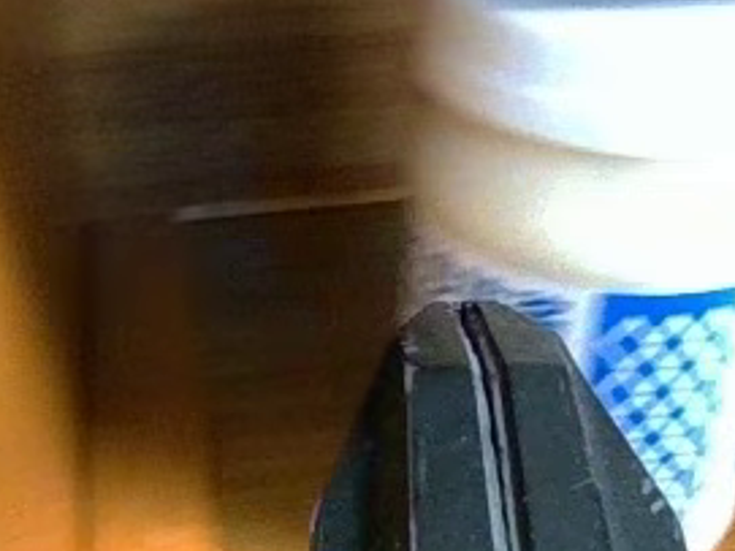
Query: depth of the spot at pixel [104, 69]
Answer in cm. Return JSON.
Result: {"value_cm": 25.9}
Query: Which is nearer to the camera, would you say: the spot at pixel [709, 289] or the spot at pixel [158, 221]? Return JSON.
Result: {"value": "spot at pixel [709, 289]"}
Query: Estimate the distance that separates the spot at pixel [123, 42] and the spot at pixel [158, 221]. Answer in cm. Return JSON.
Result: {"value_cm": 4.4}
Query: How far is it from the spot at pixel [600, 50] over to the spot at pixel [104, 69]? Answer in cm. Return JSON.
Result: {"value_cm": 17.3}
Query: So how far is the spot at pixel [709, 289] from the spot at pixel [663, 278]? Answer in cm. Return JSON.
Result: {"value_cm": 0.7}
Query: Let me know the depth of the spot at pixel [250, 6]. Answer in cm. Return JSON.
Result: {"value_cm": 26.3}
